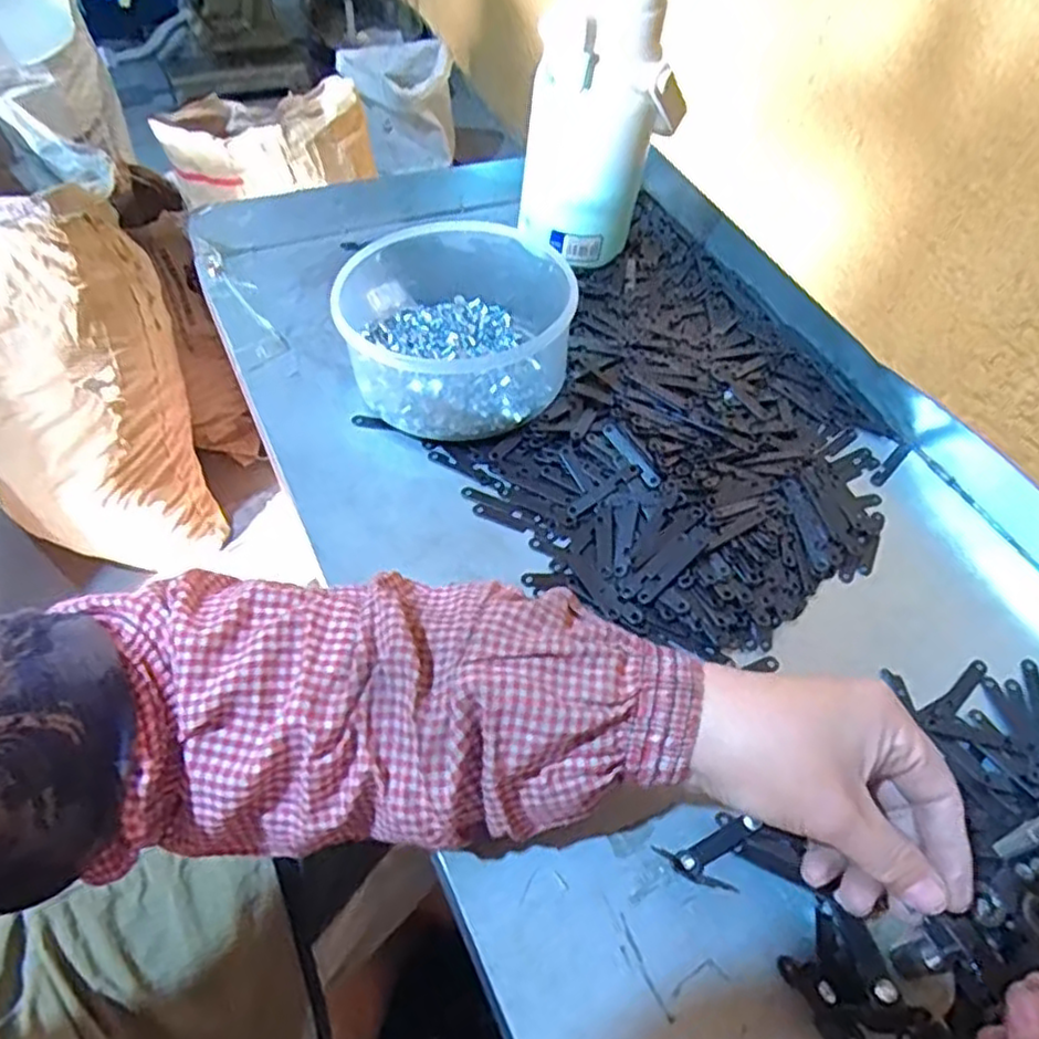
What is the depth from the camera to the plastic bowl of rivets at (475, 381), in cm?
48.8
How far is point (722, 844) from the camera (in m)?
0.333
